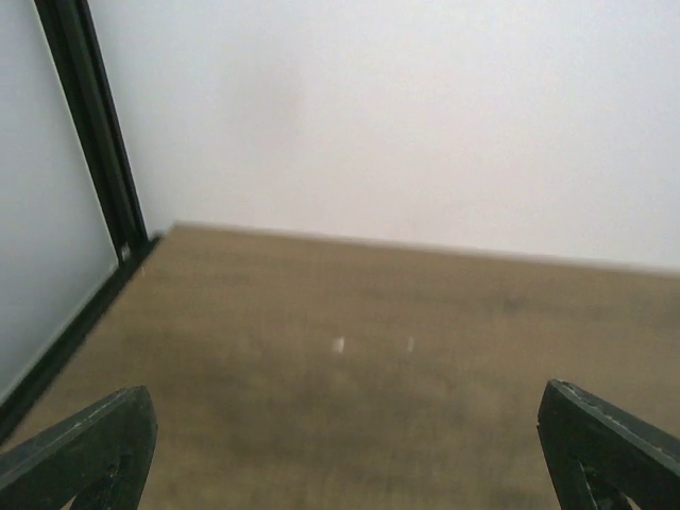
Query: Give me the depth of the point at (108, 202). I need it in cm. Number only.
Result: 45.8
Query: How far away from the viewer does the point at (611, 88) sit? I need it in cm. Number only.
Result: 37.2
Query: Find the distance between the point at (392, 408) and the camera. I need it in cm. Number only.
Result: 31.6
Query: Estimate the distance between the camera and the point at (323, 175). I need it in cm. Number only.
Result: 44.9
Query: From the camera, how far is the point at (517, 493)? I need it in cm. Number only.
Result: 27.0
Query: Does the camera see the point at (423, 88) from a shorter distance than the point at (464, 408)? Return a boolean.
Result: false
